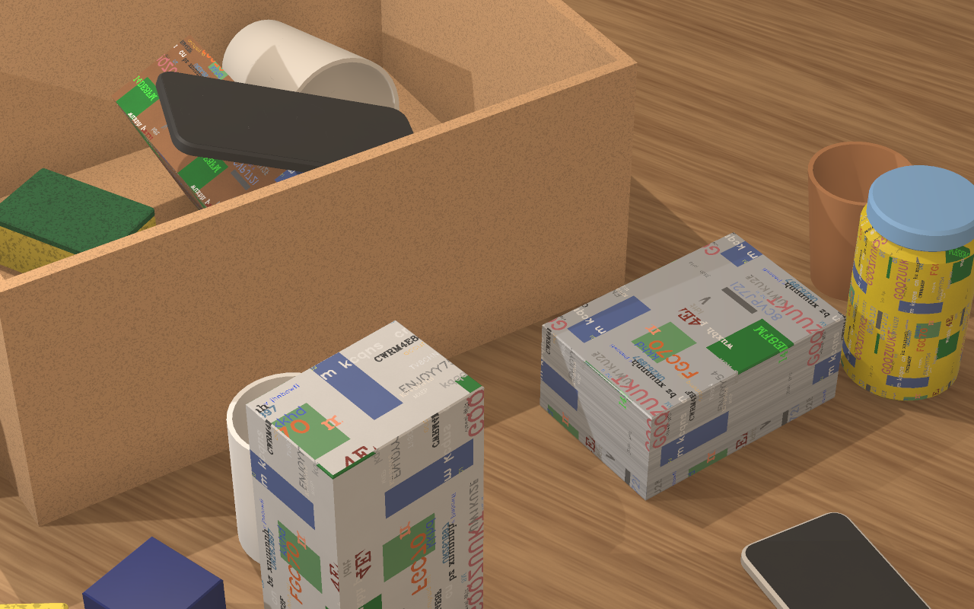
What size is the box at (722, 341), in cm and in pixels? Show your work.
Actual span ≈ 16.6 cm
Edges: (565, 428), (813, 292)
Apparent span = √((813 - 565)² + (428 - 292)²) = 283 px
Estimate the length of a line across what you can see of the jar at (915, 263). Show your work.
Actual span ≈ 14.1 cm
Edges: (895, 400), (930, 166)
Apparent span = √((930 - 895)² + (400 - 166)²) = 237 px
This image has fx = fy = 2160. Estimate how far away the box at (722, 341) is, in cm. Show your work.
Distance = focal length × actual span / apparent span = 2160 × 16.6 / 283 = 126.7 cm
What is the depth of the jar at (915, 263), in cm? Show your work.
Distance = focal length × actual span / apparent span = 2160 × 14.1 / 237 = 128.5 cm
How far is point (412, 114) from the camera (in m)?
1.513
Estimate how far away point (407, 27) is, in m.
1.500
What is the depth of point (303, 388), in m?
1.044
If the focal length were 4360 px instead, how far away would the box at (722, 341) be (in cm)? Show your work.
Distance = focal length × actual span / apparent span = 4360 × 16.6 / 283 = 255.7 cm
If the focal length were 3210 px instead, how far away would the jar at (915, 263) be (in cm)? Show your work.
Distance = focal length × actual span / apparent span = 3210 × 14.1 / 237 = 191.0 cm
